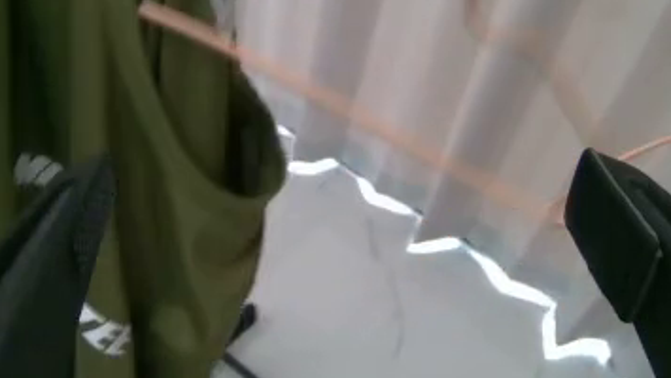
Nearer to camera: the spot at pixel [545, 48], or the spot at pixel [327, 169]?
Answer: The spot at pixel [545, 48] and the spot at pixel [327, 169] differ in depth, and the closer of them is the spot at pixel [545, 48].
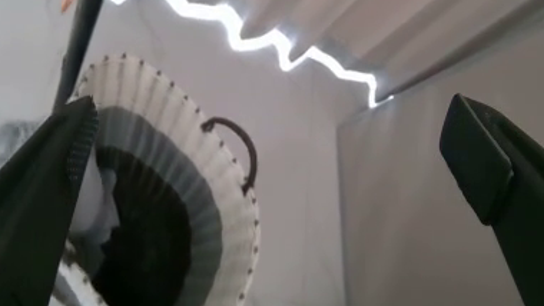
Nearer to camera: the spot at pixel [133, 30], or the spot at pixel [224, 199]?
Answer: The spot at pixel [133, 30] and the spot at pixel [224, 199] differ in depth, and the closer of them is the spot at pixel [224, 199].
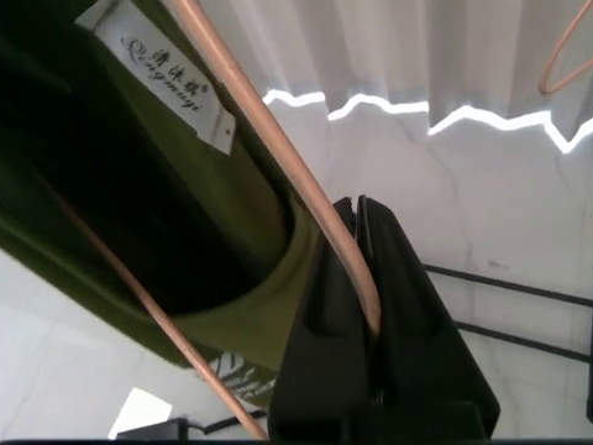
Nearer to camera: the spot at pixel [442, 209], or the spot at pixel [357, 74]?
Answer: The spot at pixel [442, 209] and the spot at pixel [357, 74] differ in depth, and the closer of them is the spot at pixel [442, 209].
